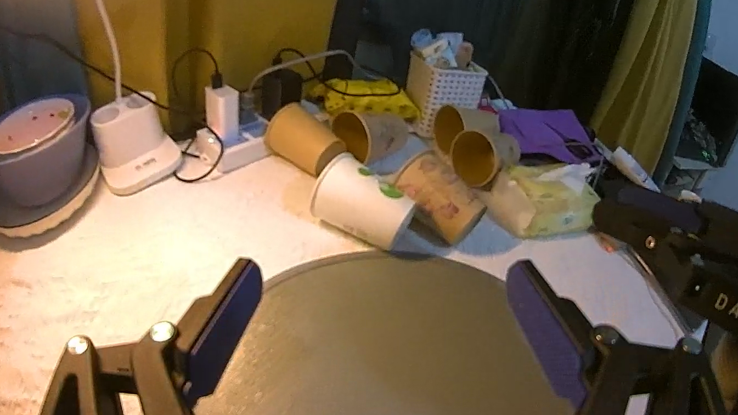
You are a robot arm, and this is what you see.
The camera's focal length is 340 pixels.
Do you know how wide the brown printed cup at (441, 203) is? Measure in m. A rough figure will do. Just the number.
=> 0.05
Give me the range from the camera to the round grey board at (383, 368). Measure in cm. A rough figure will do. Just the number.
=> 21
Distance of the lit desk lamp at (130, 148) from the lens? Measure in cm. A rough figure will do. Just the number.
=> 31
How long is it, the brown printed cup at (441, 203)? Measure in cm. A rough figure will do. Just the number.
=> 9
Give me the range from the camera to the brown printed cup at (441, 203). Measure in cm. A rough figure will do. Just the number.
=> 31
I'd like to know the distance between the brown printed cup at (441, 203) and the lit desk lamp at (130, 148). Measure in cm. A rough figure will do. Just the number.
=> 35
